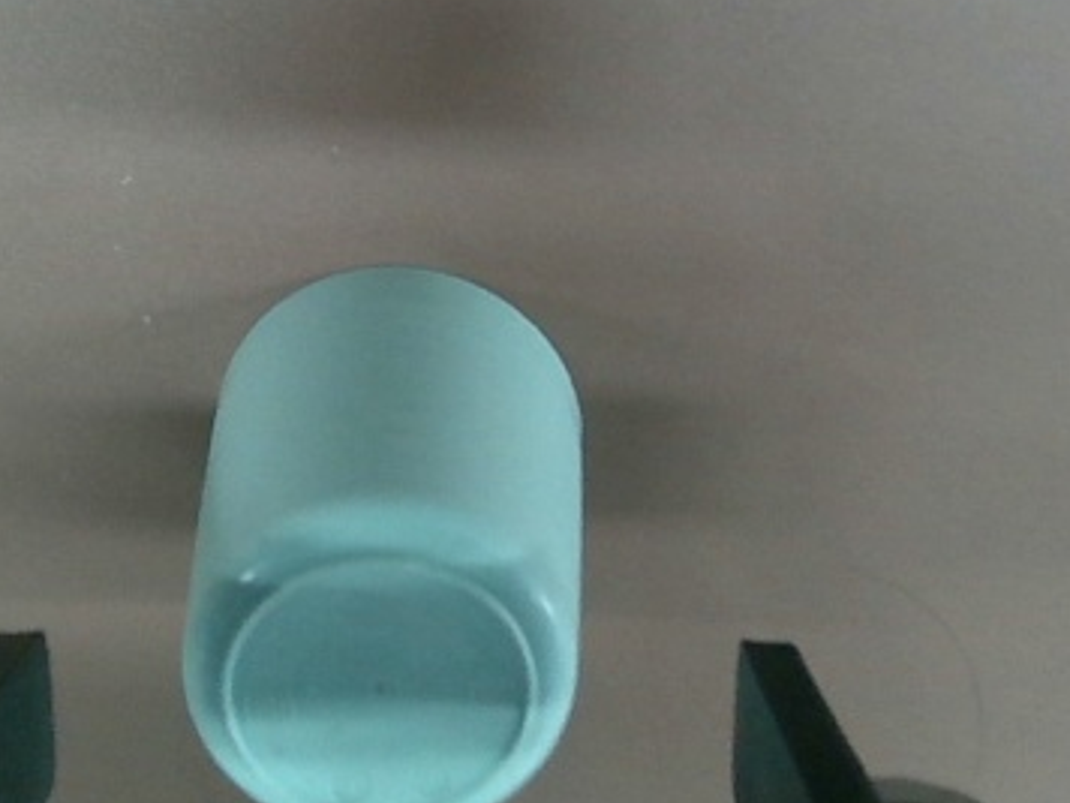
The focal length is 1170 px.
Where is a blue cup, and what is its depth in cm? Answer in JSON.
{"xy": [386, 599], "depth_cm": 16.0}
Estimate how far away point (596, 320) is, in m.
0.238
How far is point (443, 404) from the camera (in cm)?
19.0
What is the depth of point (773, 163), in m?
0.230
